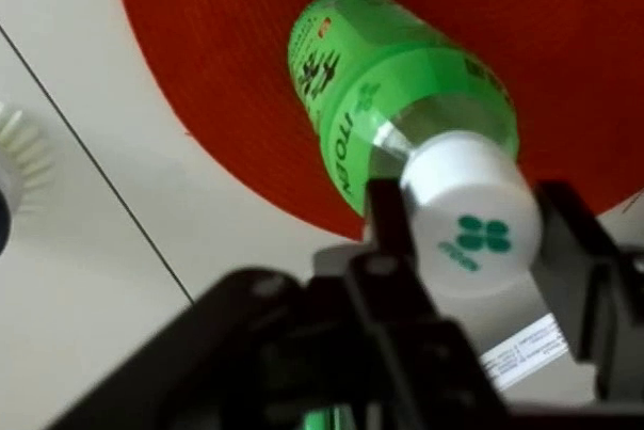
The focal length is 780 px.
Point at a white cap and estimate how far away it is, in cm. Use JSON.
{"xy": [469, 197], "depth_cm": 16.2}
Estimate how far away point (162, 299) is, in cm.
43.7
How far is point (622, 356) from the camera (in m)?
0.119
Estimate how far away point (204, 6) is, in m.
0.387
